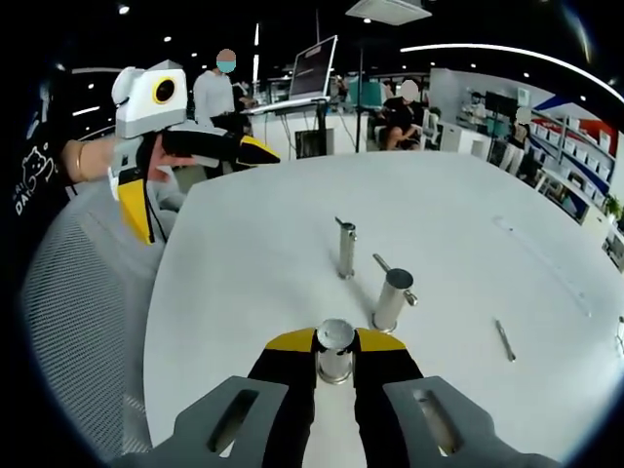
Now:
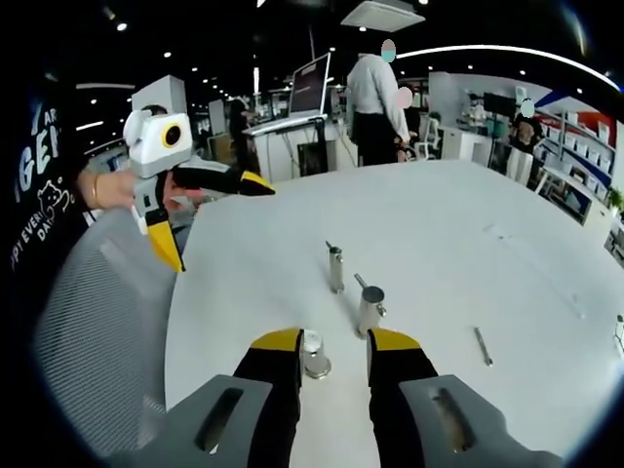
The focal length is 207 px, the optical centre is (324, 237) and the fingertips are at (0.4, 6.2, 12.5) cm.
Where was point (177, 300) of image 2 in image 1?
[161, 283]
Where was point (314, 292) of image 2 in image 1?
[319, 276]
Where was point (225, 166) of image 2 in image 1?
[222, 130]
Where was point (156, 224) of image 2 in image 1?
[128, 183]
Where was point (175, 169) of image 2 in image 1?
[165, 131]
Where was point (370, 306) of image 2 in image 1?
[396, 293]
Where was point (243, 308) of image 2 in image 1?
[236, 292]
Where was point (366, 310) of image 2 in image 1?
[389, 297]
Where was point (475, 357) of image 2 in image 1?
[497, 352]
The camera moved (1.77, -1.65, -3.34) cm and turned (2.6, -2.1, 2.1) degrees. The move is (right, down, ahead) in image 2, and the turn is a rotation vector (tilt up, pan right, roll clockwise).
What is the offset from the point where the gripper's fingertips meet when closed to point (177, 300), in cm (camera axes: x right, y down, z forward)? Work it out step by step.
Match in image 1: (161, 283)
Lens distortion: too large to triangulate
Depth by eye ≈ 23.7 cm
Right of the camera ≈ -21.5 cm
Down from the camera ≈ 9.2 cm
From the fingertips = (right, down, depth) - fingertips = (-21.5, 9.2, 23.7) - (0.4, 6.2, 12.5) = (-21.9, 3.0, 11.2) cm
Would closing now pinch that exact spot? no
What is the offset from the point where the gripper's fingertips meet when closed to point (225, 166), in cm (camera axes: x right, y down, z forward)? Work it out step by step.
Match in image 1: (222, 130)
Lens distortion: too large to triangulate
Depth by eye ≈ 22.8 cm
Right of the camera ≈ -12.4 cm
Down from the camera ≈ -9.0 cm
From the fingertips = (right, down, depth) - fingertips = (-12.4, -9.0, 22.8) - (0.4, 6.2, 12.5) = (-12.8, -15.2, 10.3) cm
Would closing now pinch that exact spot? no
